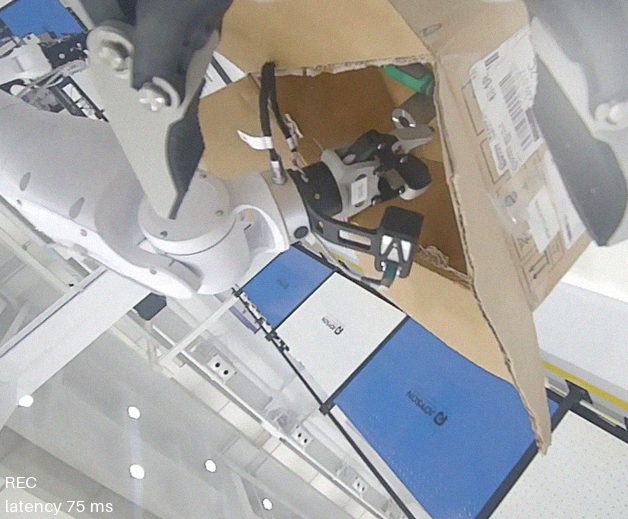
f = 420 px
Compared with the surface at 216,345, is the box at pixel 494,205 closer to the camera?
Yes.

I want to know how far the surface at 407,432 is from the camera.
2.64 metres.

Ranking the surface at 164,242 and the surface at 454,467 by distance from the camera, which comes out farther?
The surface at 454,467.

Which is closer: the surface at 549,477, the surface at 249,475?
The surface at 549,477.

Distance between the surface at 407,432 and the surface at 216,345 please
5.49 metres.

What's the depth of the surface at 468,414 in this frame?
2.48 metres.

